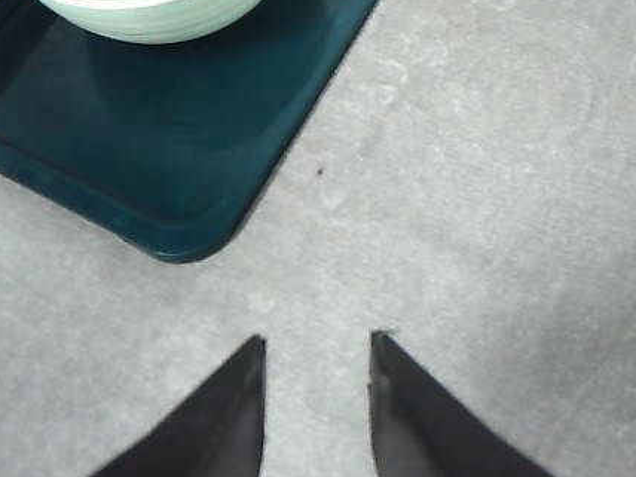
[request] What's the camera's distance to the spot at (x=229, y=132)?
[a] 0.57 meters [b] 0.28 meters [c] 0.40 meters [d] 0.81 meters
[reply] b
[request] What's the camera's distance to the spot at (x=354, y=177)?
[a] 0.14 meters [b] 0.28 meters
[reply] b
[request] What's the camera's distance to the spot at (x=467, y=162)?
[a] 0.73 meters [b] 0.45 meters [c] 0.27 meters [d] 0.17 meters
[reply] c
[request] What's the camera's distance to the spot at (x=146, y=89)?
[a] 0.16 meters [b] 0.30 meters
[reply] b
[request] What's the camera's distance to the spot at (x=83, y=155)?
[a] 0.29 meters [b] 0.61 meters
[reply] a
[request] What's the camera's distance to the spot at (x=384, y=196)?
[a] 0.17 meters [b] 0.27 meters
[reply] b
[request] Is the spot at (x=611, y=434) in excess of 0.4 meters from the lens?
[a] No [b] Yes
[reply] a
